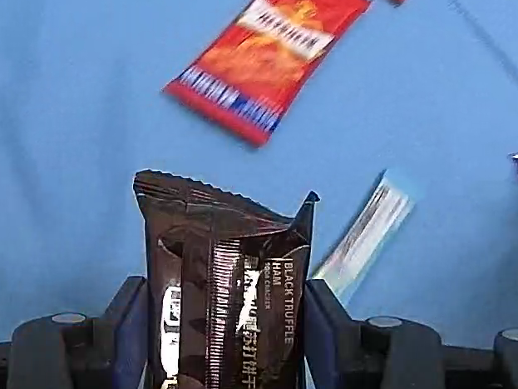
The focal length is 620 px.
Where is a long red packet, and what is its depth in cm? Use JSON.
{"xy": [252, 72], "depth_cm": 35.4}
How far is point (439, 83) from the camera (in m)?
0.367
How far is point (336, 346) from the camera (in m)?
0.105
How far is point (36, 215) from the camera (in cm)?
30.3
